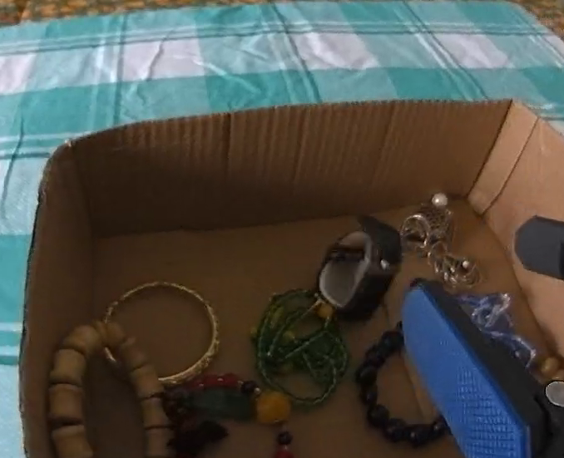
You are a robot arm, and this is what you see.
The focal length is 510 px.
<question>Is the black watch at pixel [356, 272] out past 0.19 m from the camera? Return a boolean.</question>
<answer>true</answer>
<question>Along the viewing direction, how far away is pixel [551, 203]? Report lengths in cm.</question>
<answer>I'd say 29.7 cm.</answer>
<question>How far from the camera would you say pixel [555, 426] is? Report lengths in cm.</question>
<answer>It's roughly 7.2 cm from the lens.</answer>
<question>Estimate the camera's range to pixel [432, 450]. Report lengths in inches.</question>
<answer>9.8 in or so.</answer>
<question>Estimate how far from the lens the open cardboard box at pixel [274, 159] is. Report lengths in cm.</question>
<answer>Roughly 29.6 cm.</answer>
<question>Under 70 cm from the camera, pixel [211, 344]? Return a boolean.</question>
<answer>true</answer>
